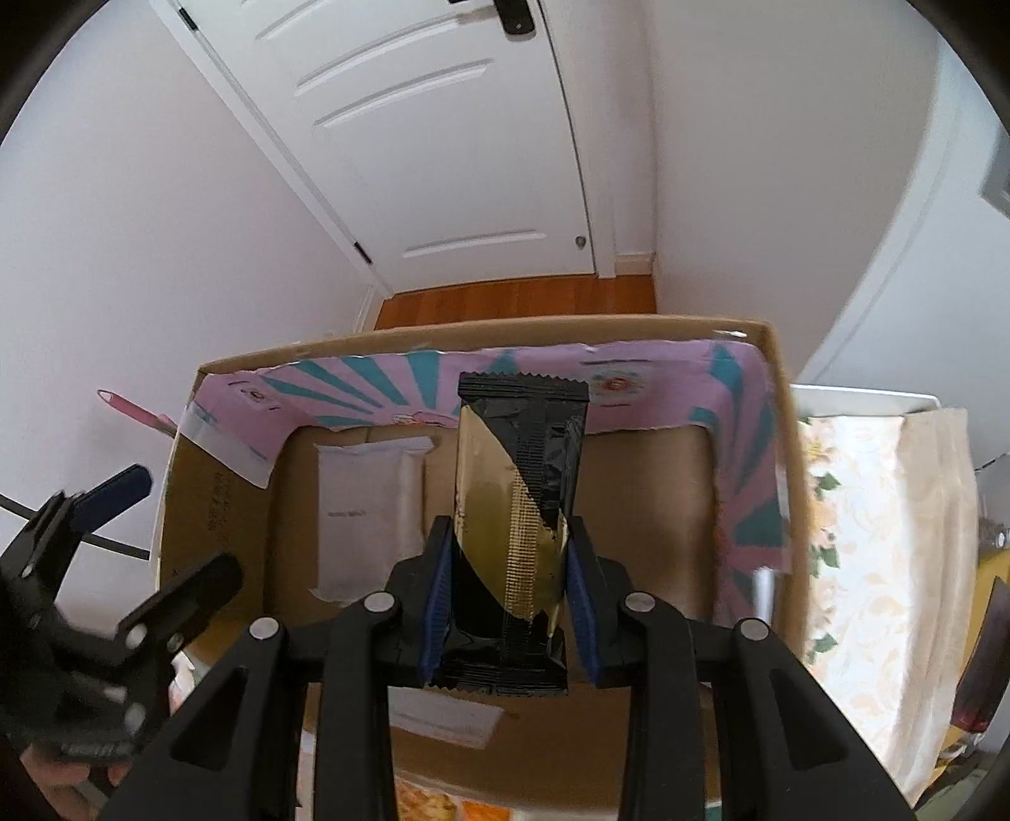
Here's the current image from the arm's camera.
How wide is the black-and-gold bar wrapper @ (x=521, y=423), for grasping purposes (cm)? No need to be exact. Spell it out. Three centimetres
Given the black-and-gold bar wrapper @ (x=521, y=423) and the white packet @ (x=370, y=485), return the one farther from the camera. The white packet
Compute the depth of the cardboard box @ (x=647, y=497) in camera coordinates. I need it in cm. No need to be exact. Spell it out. Nineteen centimetres
